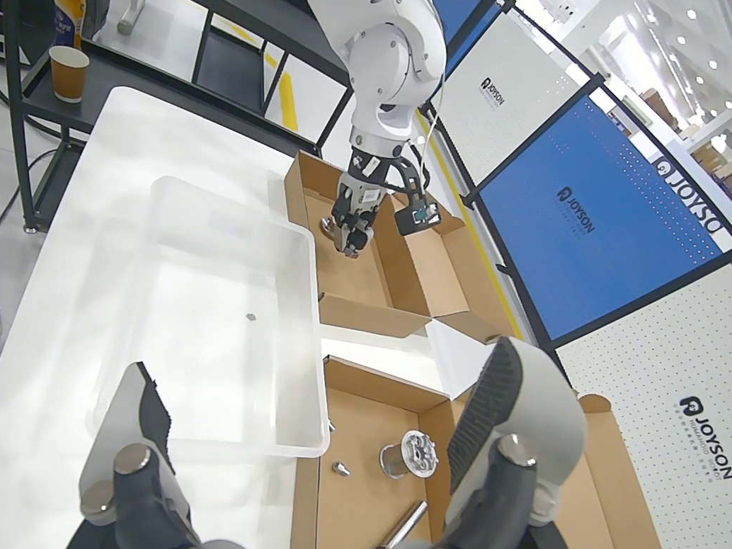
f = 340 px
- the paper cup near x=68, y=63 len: 10.1cm
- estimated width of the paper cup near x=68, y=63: 6.3cm
